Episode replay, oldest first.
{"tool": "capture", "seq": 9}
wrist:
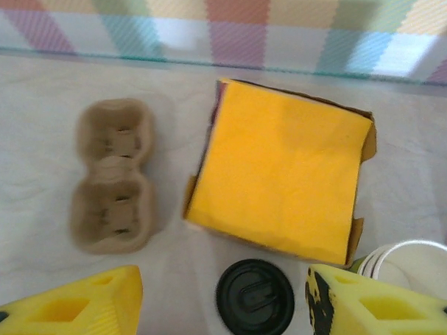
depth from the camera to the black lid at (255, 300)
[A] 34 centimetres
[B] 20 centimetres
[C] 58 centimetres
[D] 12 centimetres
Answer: A
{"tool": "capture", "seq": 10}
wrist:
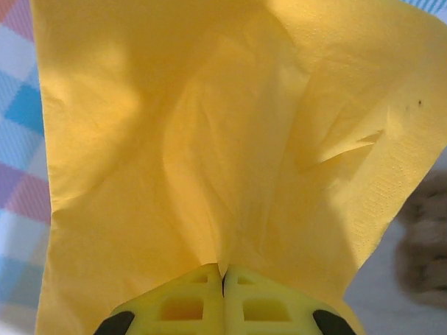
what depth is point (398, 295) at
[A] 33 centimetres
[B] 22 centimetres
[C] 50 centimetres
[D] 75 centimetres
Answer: C
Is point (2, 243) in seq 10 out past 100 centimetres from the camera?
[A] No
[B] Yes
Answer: A
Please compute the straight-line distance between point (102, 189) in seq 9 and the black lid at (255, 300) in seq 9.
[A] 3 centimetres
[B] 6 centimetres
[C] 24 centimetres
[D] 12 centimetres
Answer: C
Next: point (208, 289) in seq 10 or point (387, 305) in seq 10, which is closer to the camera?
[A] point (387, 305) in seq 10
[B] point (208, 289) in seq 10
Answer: B
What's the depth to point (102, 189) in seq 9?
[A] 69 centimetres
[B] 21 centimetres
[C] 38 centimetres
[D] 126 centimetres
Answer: C
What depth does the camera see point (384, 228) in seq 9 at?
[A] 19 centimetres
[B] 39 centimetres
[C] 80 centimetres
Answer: B
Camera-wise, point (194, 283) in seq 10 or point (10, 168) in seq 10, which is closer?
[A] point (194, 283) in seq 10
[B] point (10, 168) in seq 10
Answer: A
